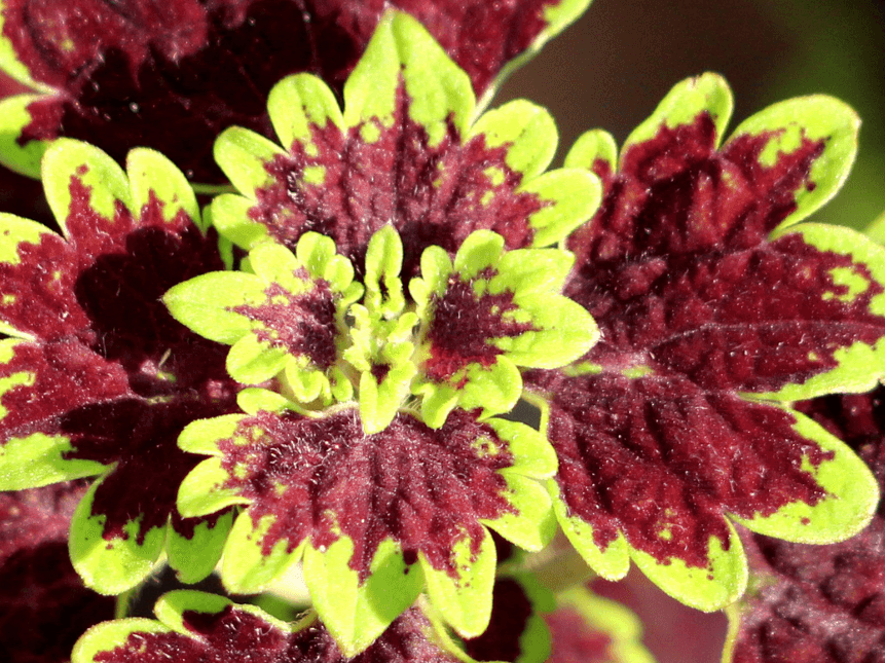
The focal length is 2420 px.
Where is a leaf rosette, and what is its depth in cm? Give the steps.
Location: (382, 337)
Endpoints: (351, 647), (415, 23)
Span in pixels = sqrt((415 - 351)**2 + (647 - 23)**2) = 627 px
Physical span ~ 4.6 cm
Distance from the camera = focal length * physical span / span in pixels = 2420 * 4.6 / 627 = 17.8 cm
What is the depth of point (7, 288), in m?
0.177
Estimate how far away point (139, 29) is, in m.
0.194
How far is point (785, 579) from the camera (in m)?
0.193
